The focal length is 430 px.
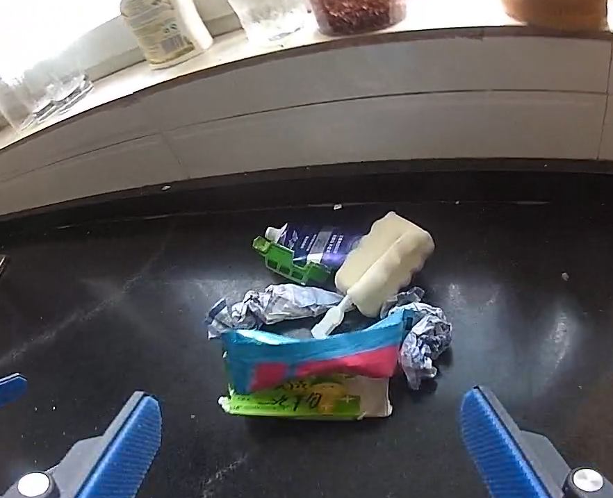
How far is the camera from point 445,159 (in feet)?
1.268

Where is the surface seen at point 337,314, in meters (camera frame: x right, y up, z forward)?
(0.025, -0.054, 0.346)

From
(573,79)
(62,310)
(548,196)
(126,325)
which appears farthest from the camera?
(62,310)

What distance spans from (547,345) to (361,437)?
0.525ft

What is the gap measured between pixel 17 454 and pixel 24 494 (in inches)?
17.81

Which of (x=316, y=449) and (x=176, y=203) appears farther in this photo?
(x=176, y=203)

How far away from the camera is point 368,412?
0.288 m

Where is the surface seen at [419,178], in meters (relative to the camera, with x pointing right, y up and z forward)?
(0.107, 0.069, 0.394)

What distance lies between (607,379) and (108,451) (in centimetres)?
32.0

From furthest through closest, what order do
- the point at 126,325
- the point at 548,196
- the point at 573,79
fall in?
the point at 126,325, the point at 548,196, the point at 573,79

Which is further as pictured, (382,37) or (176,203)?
(176,203)

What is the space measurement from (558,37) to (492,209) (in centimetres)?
18.0

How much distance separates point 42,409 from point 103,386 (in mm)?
103

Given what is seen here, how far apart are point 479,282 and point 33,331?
548 millimetres

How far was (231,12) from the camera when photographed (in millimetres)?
399

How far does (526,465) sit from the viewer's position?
0.076 metres

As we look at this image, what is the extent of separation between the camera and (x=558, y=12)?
9.36 inches

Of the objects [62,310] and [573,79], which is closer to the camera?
[573,79]

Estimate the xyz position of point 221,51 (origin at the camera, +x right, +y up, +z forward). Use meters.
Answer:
(-0.084, 0.197, 0.385)

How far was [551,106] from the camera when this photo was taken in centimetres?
30.6

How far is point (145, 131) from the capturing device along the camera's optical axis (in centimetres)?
45.0

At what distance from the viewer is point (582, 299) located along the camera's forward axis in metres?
0.295

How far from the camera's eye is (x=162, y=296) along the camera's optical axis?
0.447 meters
